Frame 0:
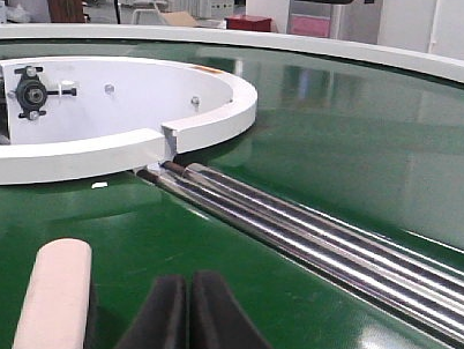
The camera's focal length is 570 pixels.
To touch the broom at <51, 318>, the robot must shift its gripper 2.9 inches left, 4.7 inches down and 6.5 inches forward.
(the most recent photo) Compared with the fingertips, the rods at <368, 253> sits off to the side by 6.5 inches right.
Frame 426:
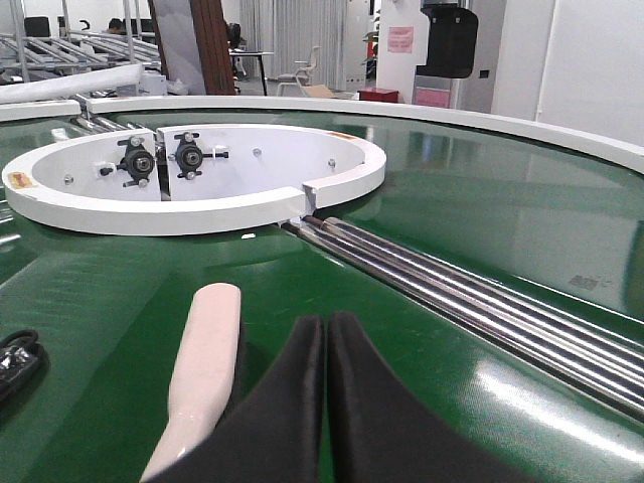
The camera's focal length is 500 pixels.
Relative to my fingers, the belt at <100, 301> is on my left.
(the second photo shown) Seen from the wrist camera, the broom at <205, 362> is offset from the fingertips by 2.8 inches left.
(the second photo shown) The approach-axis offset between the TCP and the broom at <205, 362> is 6.1 inches.
